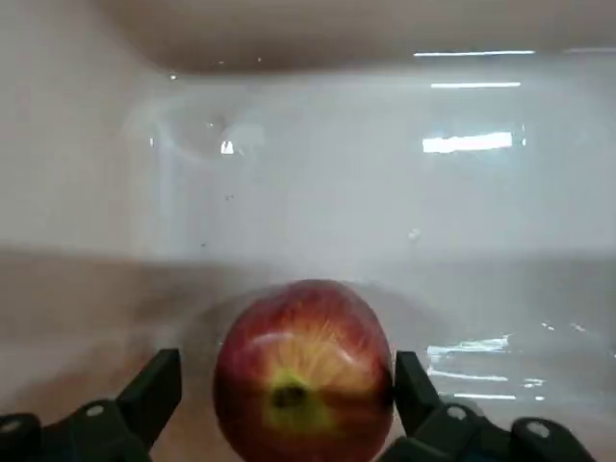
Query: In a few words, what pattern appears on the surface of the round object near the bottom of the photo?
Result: Yellow streaks and patches on red
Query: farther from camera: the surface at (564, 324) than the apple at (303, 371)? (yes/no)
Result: Yes.
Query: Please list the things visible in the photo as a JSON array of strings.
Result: ["apple", "black gripper fingers", "glossy white basin-like surface"]
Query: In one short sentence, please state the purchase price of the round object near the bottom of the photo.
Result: The price cannot be determined from the photo.
